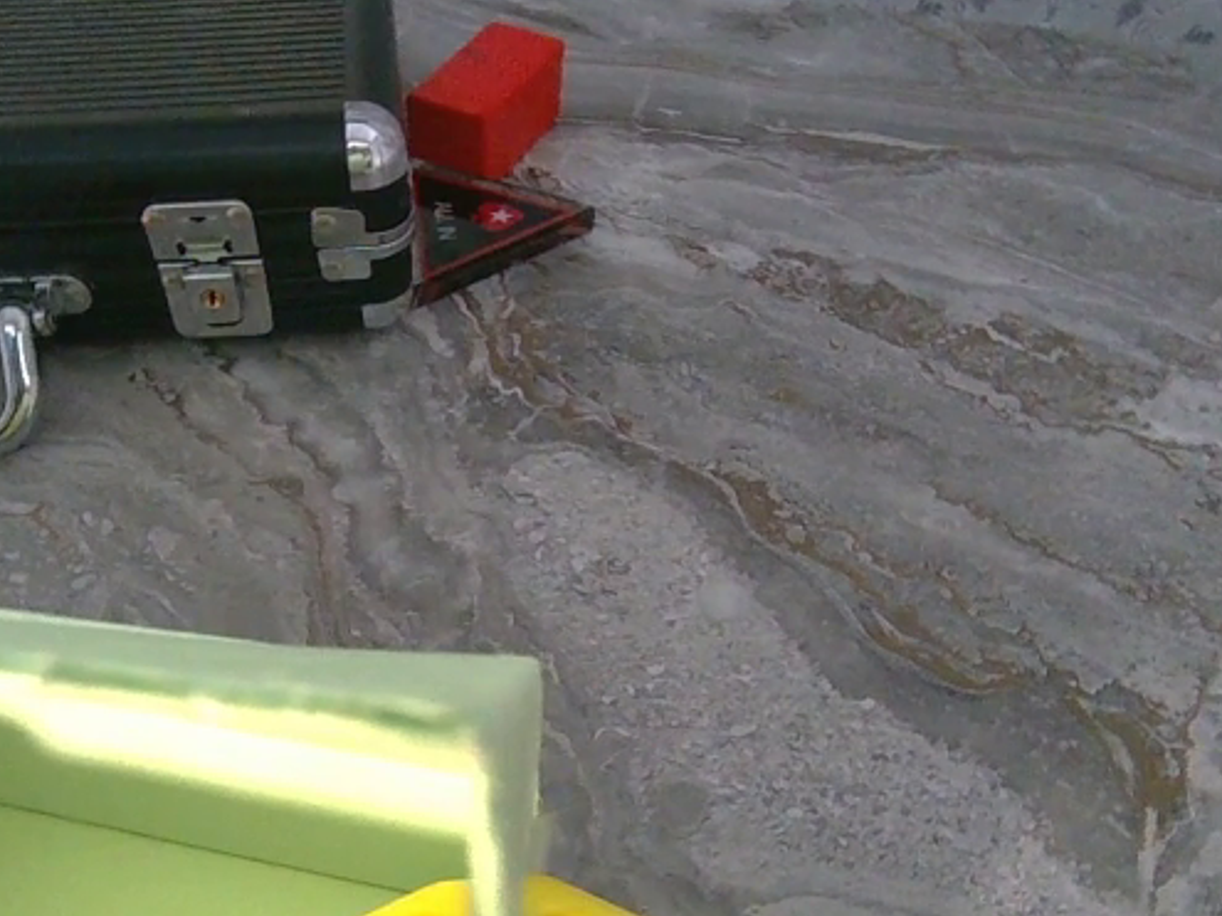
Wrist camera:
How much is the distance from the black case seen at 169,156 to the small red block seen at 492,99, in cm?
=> 12.3 cm
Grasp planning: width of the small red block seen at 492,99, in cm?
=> 4.0 cm
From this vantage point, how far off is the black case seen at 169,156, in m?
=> 0.230 m
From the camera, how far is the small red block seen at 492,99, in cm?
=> 30.9 cm
